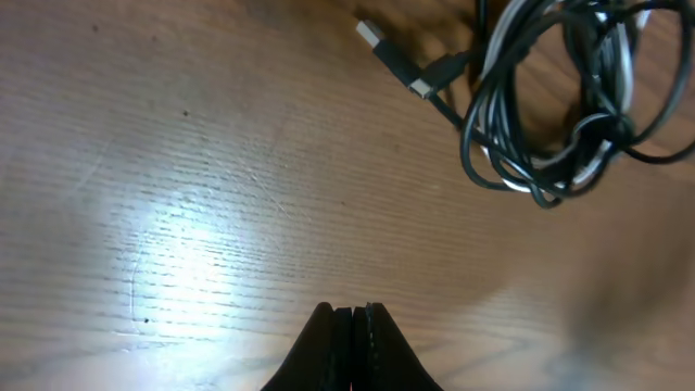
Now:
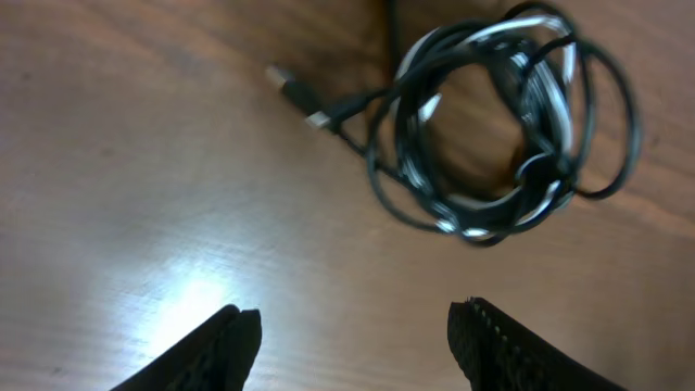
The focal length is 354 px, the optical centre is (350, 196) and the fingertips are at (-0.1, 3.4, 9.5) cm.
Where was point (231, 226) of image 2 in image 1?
[305, 185]
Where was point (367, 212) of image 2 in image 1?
[430, 169]
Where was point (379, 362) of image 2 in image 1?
[426, 297]
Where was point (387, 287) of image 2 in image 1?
[442, 235]
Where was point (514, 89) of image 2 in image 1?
[590, 48]
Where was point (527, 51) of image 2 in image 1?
[612, 9]
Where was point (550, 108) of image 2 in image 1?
[618, 68]
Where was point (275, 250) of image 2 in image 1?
[344, 206]
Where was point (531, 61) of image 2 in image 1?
[611, 19]
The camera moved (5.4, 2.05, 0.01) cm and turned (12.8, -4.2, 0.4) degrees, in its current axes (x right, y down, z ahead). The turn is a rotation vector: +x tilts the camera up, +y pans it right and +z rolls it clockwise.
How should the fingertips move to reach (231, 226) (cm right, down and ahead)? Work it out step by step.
Match in image 1: (305, 185)
Lens distortion: small
Corrected for the turn = (305, 185) rotated by (-12.8, 4.2, -0.4) degrees = (331, 265)
Shift in x = 331 − 231 = 100 px
Pixels from centre = 331 − 350 = -19 px
Depth = (focal length × move right − pixels from centre × move ahead) / shift = (354 × 5.4 − (-19) × 0.01) / 100 = (1911.6 − (-0.19)) / 100 = 1911.79 / 100 = 19.1 cm
Right of the camera = (x − centre x) × depth / focal length = (231 − 350) × 19.1 / 354 = -6.4 cm
Down from the camera = (y − centre y) × depth / focal length = (226 − 196) × 19.1 / 354 = 1.6 cm
Offset = (right, down, depth) − fingertips = (-6.4, 1.6, 19.1) − (-0.1, 3.4, 9.5) = (-6.3, -1.8, 9.6) cm
Between the fingers? no
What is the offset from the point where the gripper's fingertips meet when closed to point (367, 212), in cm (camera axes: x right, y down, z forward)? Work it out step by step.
Match in image 1: (430, 169)
Lens distortion: small
Corrected for the turn = (430, 169) rotated by (-12.8, 4.2, -0.4) degrees = (459, 248)
Shift in x = 459 − 367 = 92 px
Pixels from centre = 459 − 350 = 109 px
Depth = (focal length × move right − pixels from centre × move ahead) / shift = (354 × 5.4 − 109 × 0.01) / 92 = (1911.6 − 1.09) / 92 = 1910.51 / 92 = 20.8 cm
Right of the camera = (x − centre x) × depth / focal length = (367 − 350) × 20.8 / 354 = 1.0 cm
Down from the camera = (y − centre y) × depth / focal length = (212 − 196) × 20.8 / 354 = 0.9 cm
Offset = (right, down, depth) − fingertips = (1.0, 0.9, 20.8) − (-0.1, 3.4, 9.5) = (1.1, -2.5, 11.3) cm
Between the fingers? no
